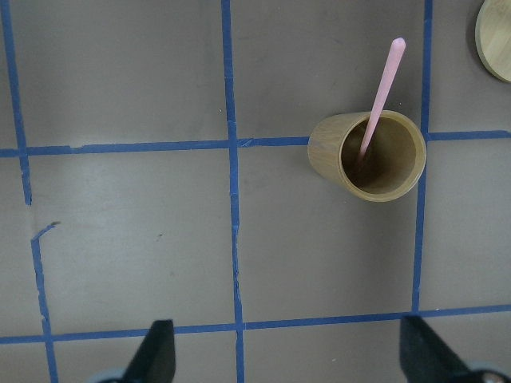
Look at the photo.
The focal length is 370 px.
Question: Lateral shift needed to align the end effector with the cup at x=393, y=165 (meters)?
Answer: 0.128m to the right

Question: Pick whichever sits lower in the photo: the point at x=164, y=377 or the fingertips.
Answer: the point at x=164, y=377

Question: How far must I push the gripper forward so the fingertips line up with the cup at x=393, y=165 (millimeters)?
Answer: 233mm

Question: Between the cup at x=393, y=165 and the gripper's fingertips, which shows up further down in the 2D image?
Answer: the gripper's fingertips

